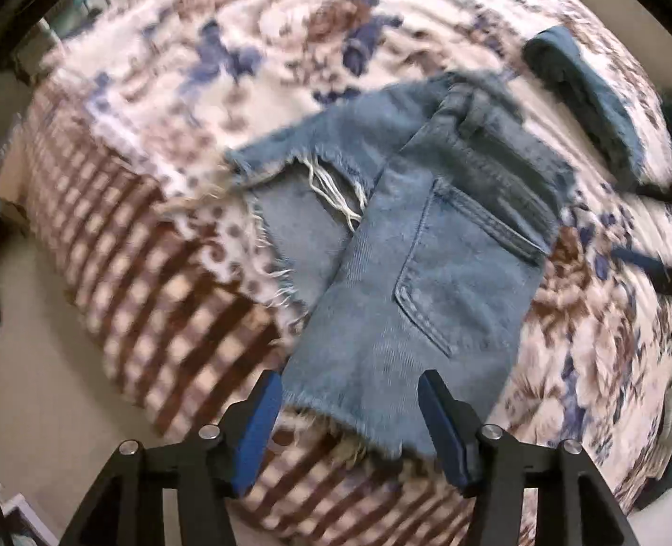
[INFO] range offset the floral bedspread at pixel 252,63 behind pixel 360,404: 5.6 centimeters.
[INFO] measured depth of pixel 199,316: 23.9 centimeters.
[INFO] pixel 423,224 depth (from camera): 25.2 centimeters.
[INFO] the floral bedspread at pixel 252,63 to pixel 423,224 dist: 28.2 centimeters.
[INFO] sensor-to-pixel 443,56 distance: 30.1 centimeters.
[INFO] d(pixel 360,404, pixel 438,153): 24.4 centimeters.
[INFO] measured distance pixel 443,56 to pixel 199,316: 43.7 centimeters.
